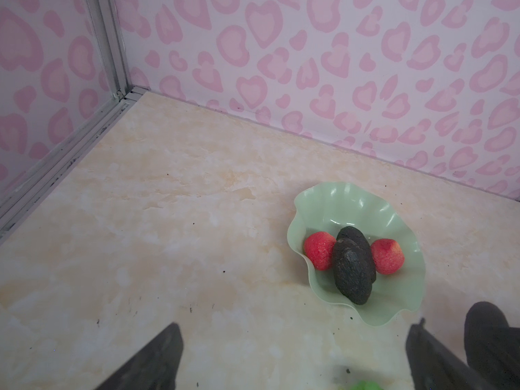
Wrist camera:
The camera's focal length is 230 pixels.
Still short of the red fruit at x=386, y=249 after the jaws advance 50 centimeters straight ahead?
nope
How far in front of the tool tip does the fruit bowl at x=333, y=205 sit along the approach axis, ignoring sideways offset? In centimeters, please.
Roughly 31.7 centimeters ahead of the tips.
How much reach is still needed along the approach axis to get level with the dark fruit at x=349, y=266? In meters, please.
Approx. 0.175 meters.
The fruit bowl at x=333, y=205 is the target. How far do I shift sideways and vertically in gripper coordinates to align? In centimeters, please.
It's 8.0 centimeters right and 10.1 centimeters down.
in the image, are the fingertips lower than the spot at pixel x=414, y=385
Nope.
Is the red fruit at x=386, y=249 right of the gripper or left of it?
Looks like right.
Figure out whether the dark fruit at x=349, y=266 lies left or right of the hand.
My answer: right.
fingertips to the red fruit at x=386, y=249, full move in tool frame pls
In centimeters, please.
The gripper should go 15.1 centimeters right, 13.2 centimeters down and 23.1 centimeters forward.
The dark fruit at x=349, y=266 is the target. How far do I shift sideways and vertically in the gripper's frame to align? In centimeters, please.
You'd move 7.8 centimeters right and 11.5 centimeters down.
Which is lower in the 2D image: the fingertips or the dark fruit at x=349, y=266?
The fingertips are lower in the 2D image.
